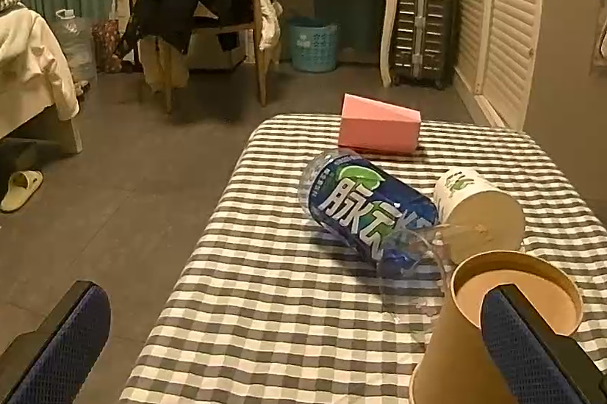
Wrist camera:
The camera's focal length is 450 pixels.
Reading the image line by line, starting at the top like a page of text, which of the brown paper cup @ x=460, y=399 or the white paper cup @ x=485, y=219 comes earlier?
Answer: the white paper cup
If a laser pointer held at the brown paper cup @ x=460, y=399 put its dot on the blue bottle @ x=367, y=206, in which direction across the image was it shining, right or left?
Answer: left
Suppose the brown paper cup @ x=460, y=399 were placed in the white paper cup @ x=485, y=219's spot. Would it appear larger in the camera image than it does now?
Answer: no
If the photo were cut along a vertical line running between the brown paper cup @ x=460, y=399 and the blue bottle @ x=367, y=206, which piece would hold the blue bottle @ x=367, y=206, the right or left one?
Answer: left
